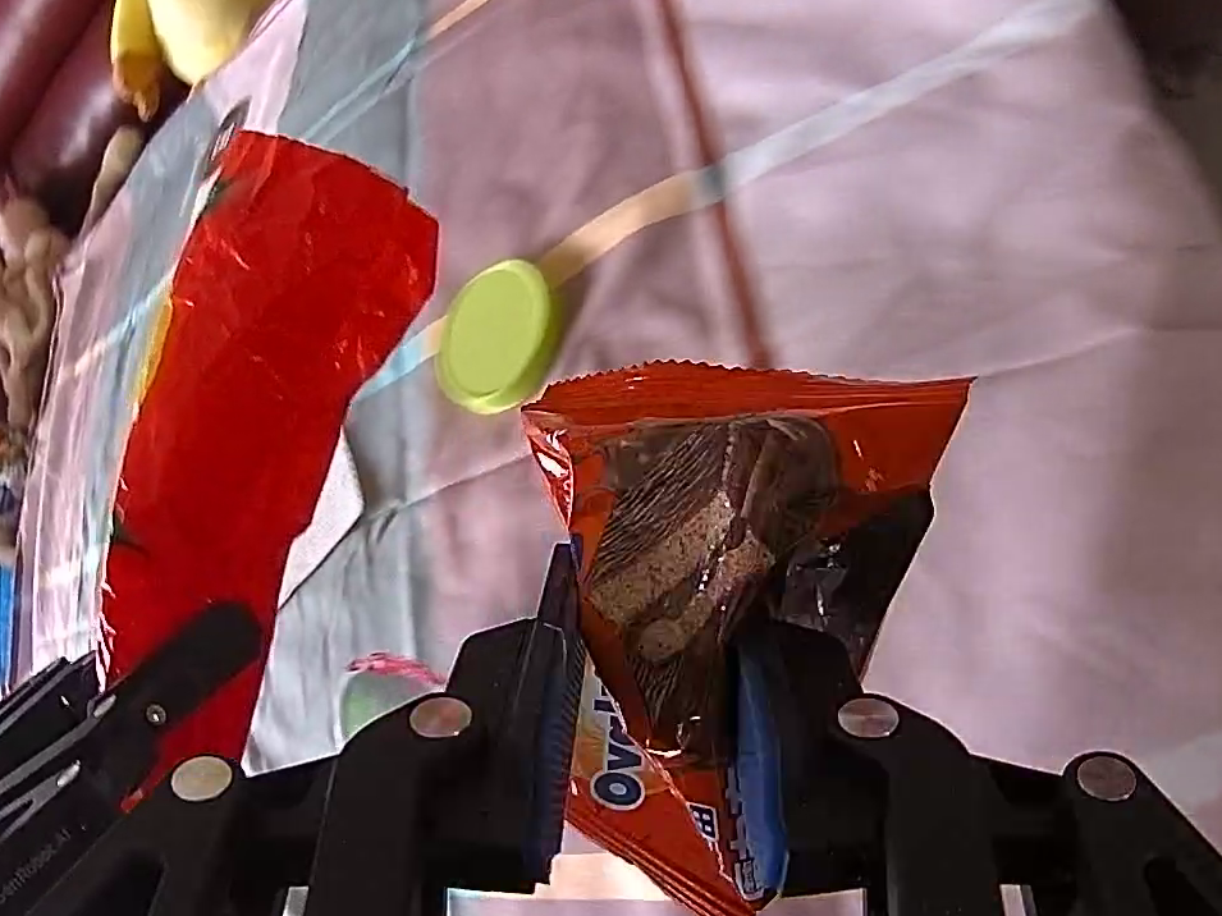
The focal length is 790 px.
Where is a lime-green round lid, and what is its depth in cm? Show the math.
Position in the image: (497, 349)
Endpoints: (482, 412), (518, 258)
Apparent size = √((518 − 482)² + (412 − 258)²) = 158 px
Physical size ≈ 5.7 cm
Distance = focal length × physical size ÷ apparent size = 790 × 5.7 ÷ 158 = 28.5 cm
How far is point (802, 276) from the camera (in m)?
0.226
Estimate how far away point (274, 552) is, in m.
0.176
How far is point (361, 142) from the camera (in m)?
0.410
